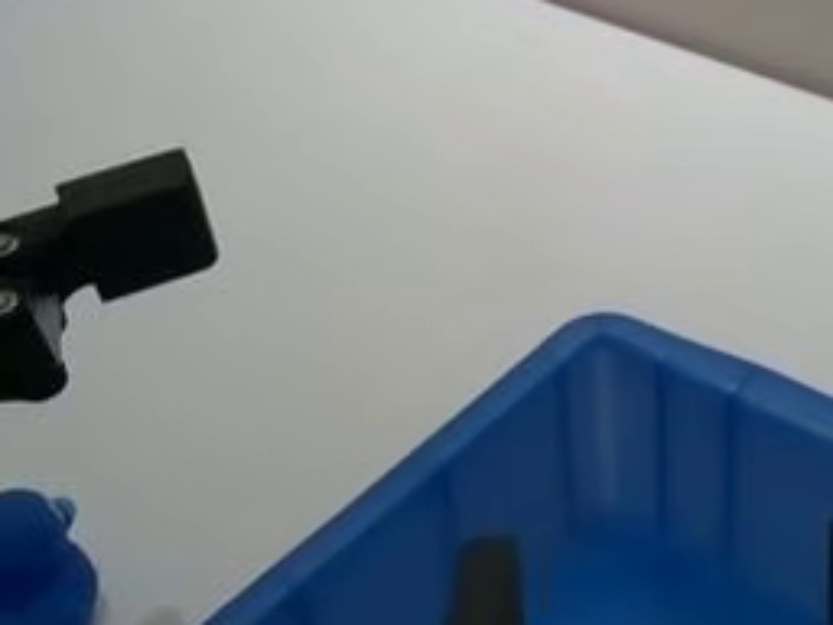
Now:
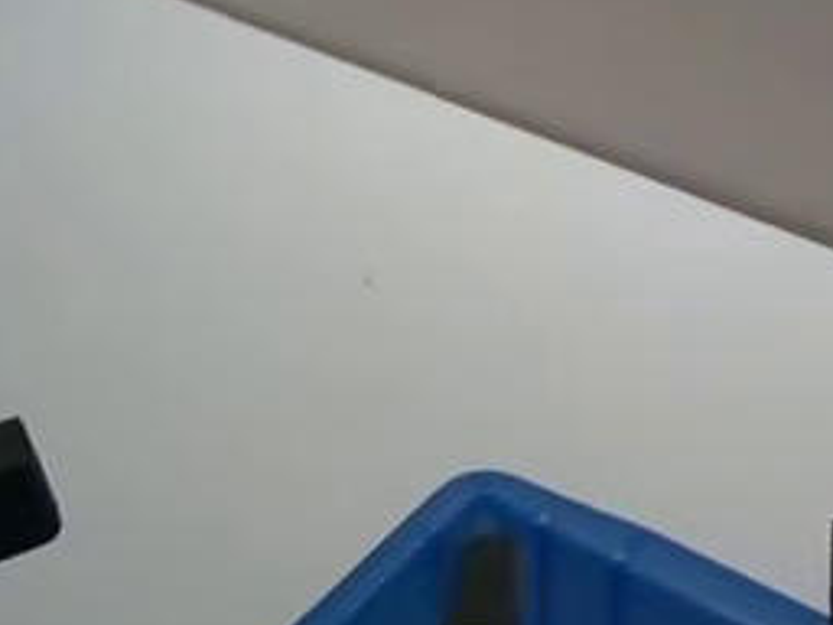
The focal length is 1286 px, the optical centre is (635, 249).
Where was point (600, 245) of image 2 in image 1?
[719, 137]
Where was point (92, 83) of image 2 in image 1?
[238, 0]
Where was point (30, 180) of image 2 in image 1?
[183, 87]
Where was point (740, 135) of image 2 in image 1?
out of view
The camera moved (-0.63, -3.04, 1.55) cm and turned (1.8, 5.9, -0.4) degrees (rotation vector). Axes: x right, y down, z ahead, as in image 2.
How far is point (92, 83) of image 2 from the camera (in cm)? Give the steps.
In image 1: (238, 0)
Lens distortion: small
Corrected for the turn = (238, 0) rotated by (-1.8, -5.9, 0.4) degrees = (92, 30)
Parallax in y = 30 - 83 = -53 px
Pixels from centre = 30 - 249 = -219 px
Depth = (focal length × move down - pixels from centre × move ahead) / parallax = (1286 × (-3.04) - (-219) × 1.55) / (-53) = (-3909.44 - (-339.45)) / (-53) = -3569.99 / (-53) = 67.4 cm
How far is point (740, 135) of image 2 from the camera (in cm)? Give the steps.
In image 1: out of view, so can't triangulate
Depth ≈ 57.7 cm
